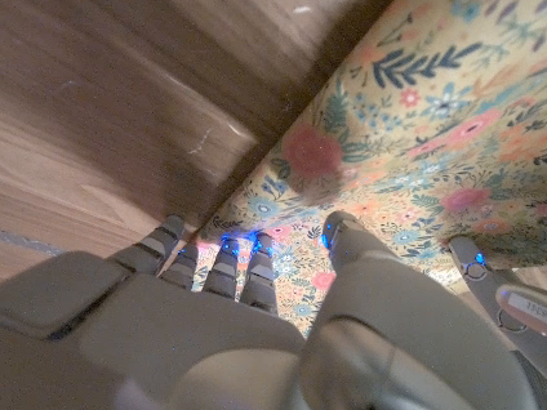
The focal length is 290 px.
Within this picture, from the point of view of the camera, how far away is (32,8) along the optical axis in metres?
0.084

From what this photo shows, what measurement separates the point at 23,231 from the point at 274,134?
0.177 meters

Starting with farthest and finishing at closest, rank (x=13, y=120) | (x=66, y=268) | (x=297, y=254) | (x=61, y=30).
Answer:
1. (x=297, y=254)
2. (x=13, y=120)
3. (x=61, y=30)
4. (x=66, y=268)

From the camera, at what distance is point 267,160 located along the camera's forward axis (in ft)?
0.428

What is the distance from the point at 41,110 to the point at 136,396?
4.54 inches

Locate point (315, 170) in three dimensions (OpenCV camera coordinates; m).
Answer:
(0.017, -0.013, 0.128)

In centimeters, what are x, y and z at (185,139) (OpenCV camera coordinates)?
(-4.0, -2.6, 12.6)

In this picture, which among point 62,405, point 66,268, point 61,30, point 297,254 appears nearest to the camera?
point 62,405

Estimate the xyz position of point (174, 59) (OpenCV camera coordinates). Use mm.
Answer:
(-35, -46, 100)

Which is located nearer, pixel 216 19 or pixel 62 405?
pixel 62 405

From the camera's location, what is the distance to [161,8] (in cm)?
8.8

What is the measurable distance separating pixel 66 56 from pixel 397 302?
0.400 ft

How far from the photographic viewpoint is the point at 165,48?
3.80 inches

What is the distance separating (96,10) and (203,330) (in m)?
0.094

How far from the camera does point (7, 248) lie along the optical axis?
0.613ft

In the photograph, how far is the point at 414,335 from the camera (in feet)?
0.177

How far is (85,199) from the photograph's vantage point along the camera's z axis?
15.2cm

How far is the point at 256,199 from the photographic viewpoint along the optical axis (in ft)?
0.468

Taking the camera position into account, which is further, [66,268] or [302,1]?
[302,1]

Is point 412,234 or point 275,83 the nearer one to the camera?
point 275,83

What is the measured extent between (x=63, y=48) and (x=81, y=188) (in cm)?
7.4

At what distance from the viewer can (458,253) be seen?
0.200 m

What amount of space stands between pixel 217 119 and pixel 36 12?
6.4 cm
